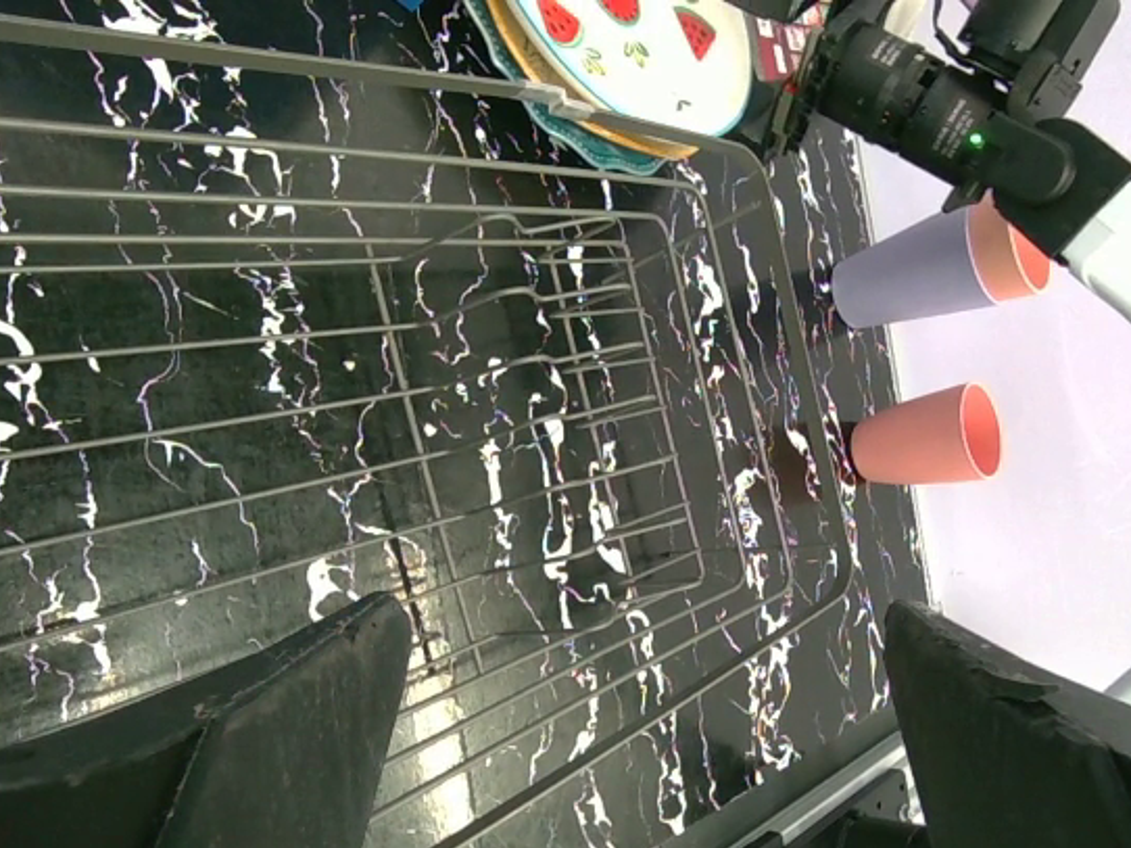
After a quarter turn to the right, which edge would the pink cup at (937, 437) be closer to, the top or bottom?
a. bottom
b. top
a
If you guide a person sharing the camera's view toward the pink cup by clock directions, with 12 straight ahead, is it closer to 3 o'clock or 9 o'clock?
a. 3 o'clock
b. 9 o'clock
a
